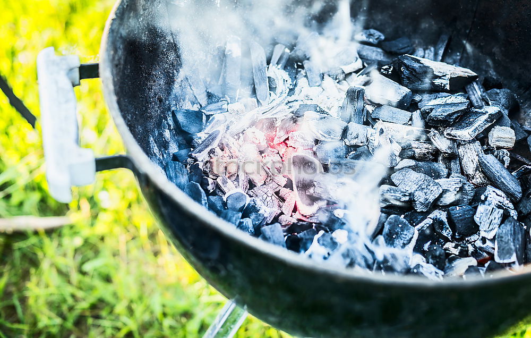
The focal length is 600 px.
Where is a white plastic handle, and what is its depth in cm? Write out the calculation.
Pixel: (62, 125)
Endpoints: (51, 47), (69, 201)
Size in pixels = sqrt((69 - 51)**2 + (201 - 47)**2) = 155 px
Real size ~ 12.2 cm
Distance from the camera = focal length * real size / size in pixels = 600 * 12.2 / 155 = 47.2 cm
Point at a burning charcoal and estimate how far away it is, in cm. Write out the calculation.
Pixel: (432, 75)
Endpoints: (395, 66), (477, 78)
Size in pixels = sqrt((477 - 395)**2 + (78 - 66)**2) = 83 px
Real size ~ 9.6 cm
Distance from the camera = focal length * real size / size in pixels = 600 * 9.6 / 83 = 69.4 cm
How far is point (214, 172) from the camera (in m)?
0.623
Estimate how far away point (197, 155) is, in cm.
62.8
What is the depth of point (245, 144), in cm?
64.2
